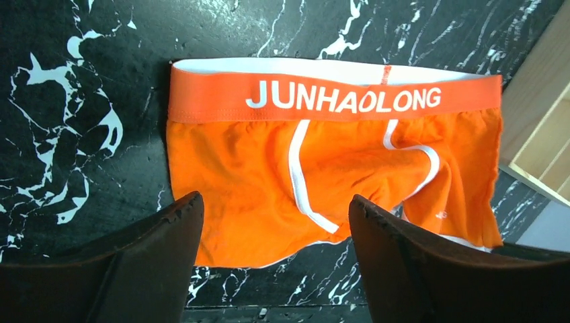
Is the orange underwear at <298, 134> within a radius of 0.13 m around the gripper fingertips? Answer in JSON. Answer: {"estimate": true}
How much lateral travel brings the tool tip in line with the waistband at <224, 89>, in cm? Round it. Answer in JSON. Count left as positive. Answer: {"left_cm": 3}
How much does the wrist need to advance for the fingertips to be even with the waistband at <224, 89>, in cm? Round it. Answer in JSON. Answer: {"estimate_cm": 6}
